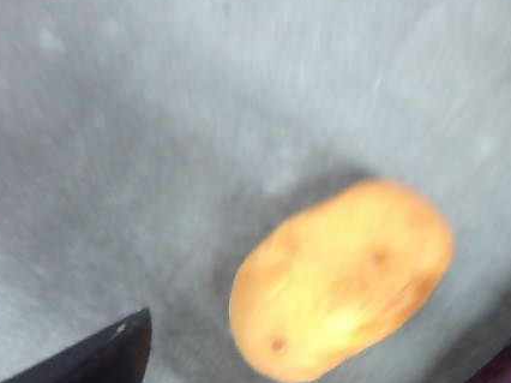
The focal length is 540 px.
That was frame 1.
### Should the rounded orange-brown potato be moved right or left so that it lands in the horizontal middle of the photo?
left

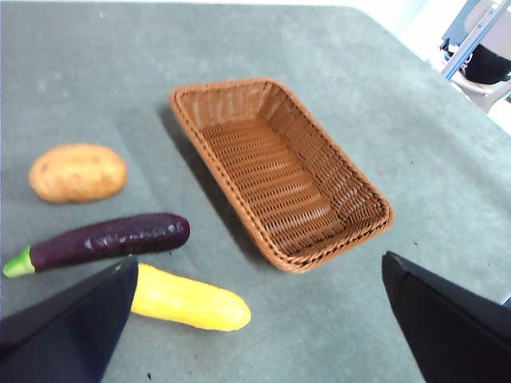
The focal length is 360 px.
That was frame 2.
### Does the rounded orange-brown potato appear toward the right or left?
left

